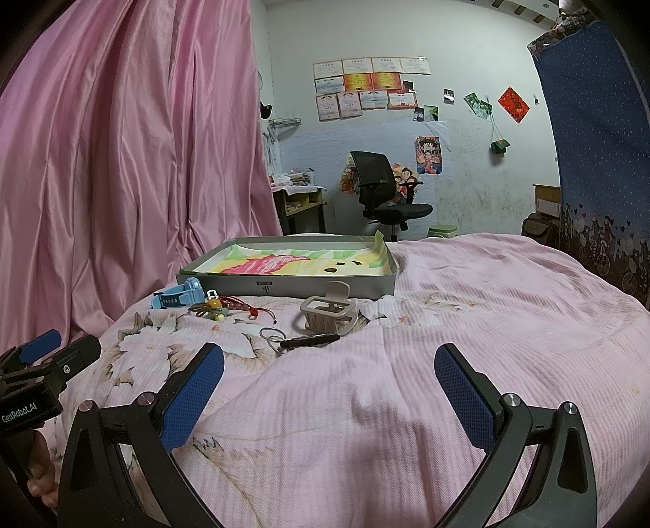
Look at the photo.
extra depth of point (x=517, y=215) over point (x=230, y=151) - 81.8 cm.
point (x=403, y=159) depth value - 204.5 cm.
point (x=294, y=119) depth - 202.0 cm.
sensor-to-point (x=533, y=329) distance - 20.5 cm.
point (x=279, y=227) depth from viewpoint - 119.4 cm.
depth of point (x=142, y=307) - 29.9 cm.
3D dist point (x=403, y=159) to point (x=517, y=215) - 133.3 cm.
